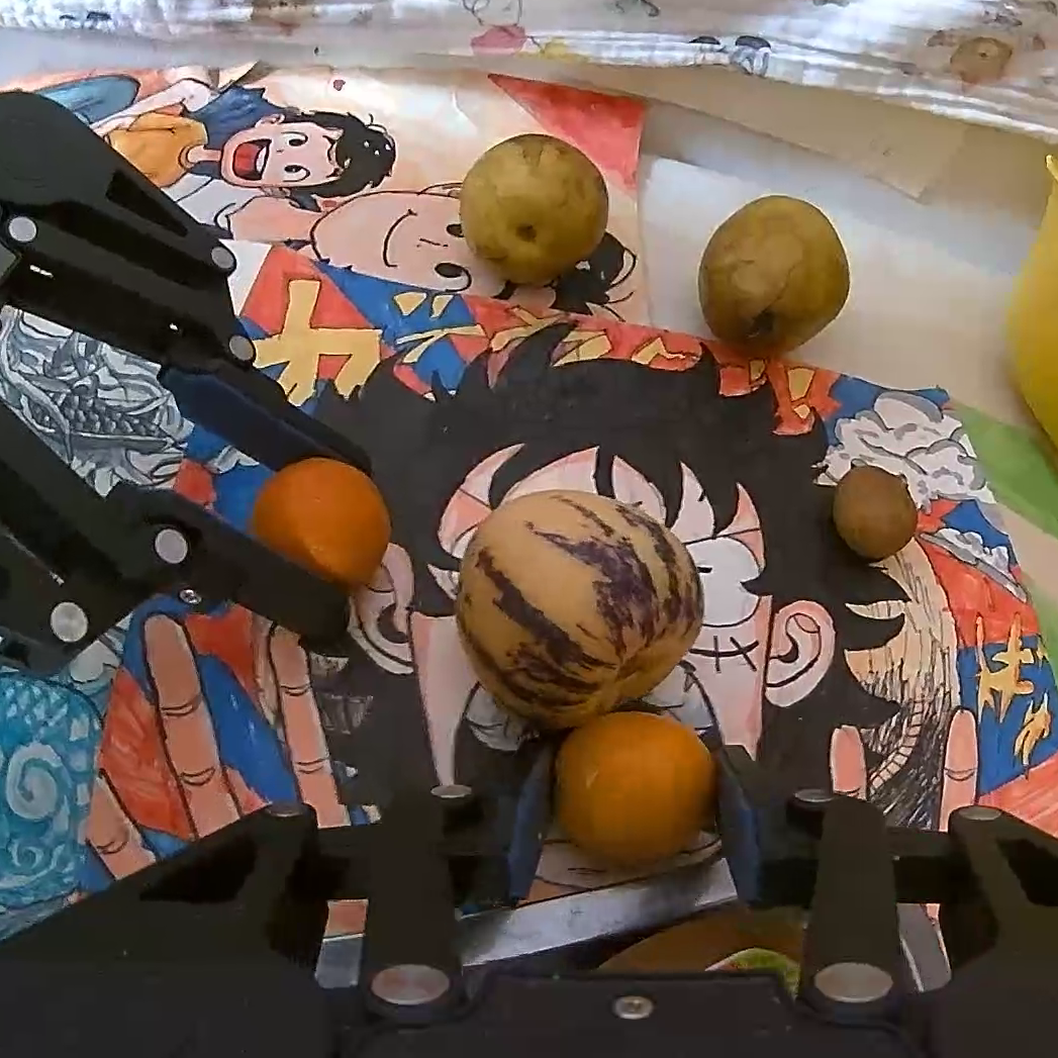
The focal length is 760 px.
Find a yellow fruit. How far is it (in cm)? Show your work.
Location: (633, 774)
Edge pixels: (633, 865), (636, 713)
Size in the image = √((636 - 633)² + (865 - 713)²) = 152 px
True size ≈ 2.9 cm
Distance = focal length · true size / size in the image = 760 · 2.9 / 152 = 14.5 cm
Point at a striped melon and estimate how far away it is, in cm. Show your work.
Location: (582, 596)
Edge pixels: (464, 645), (686, 550)
Size in the image = √((686 - 464)² + (645 - 550)²) = 241 px
True size ≈ 4.8 cm
Distance = focal length · true size / size in the image = 760 · 4.8 / 241 = 15.1 cm
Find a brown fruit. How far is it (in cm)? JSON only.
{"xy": [773, 273], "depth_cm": 22.9}
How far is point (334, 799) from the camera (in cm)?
15.1
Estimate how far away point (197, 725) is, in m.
0.147
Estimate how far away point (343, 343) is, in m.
0.210
